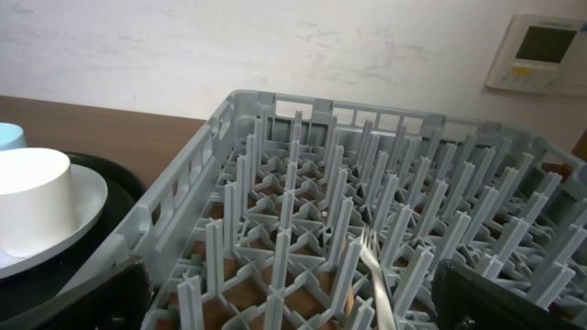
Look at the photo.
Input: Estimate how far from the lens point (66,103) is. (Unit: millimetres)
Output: 624 millimetres
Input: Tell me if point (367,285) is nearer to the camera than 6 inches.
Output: no
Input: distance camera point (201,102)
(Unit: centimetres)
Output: 60.9 centimetres
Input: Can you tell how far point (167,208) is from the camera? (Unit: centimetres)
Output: 25.5 centimetres
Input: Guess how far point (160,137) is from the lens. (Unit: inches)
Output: 21.2 inches
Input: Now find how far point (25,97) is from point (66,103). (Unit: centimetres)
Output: 8.8 centimetres
